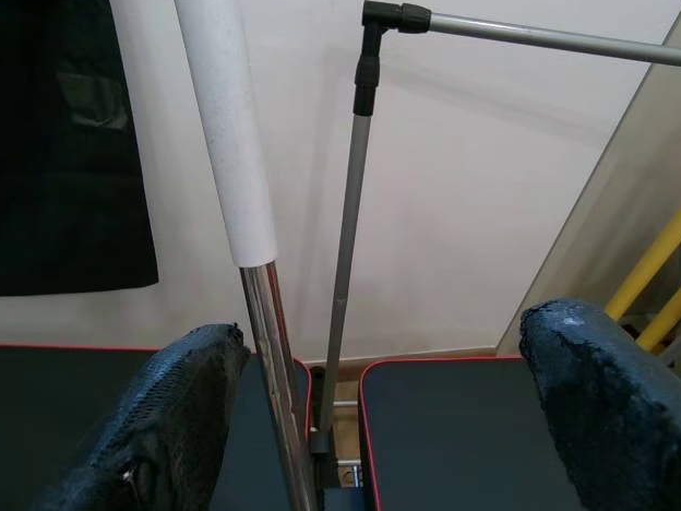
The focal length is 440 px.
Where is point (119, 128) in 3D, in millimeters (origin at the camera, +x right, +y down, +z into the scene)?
(-253, -145, 493)

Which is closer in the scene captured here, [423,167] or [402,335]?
[423,167]

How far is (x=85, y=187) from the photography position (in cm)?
52.3

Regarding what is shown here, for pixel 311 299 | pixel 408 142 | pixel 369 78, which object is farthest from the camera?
pixel 311 299

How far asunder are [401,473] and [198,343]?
358mm

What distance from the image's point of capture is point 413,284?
82.0 centimetres

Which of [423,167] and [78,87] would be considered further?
[423,167]

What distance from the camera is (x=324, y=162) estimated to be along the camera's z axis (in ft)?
2.060

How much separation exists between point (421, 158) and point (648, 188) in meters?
0.523

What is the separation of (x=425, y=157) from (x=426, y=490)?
44.8 cm

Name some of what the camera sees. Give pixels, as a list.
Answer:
- shaft (274, 367)

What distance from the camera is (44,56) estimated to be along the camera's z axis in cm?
44.0

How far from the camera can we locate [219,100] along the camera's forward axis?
148 millimetres

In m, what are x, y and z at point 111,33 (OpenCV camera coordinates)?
(-0.235, -0.228, 0.441)

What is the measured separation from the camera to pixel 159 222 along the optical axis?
0.626 meters

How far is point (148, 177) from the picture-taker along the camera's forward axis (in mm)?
576

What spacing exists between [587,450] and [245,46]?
15.4cm

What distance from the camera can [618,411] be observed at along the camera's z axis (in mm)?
68
